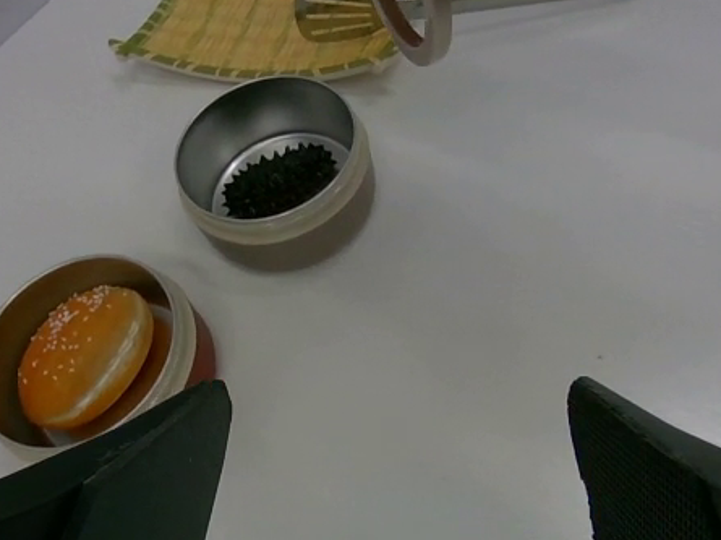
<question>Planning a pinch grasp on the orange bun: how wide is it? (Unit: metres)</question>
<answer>0.053 m</answer>
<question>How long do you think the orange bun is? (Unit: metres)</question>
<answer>0.084 m</answer>
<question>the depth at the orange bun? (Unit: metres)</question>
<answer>0.320 m</answer>
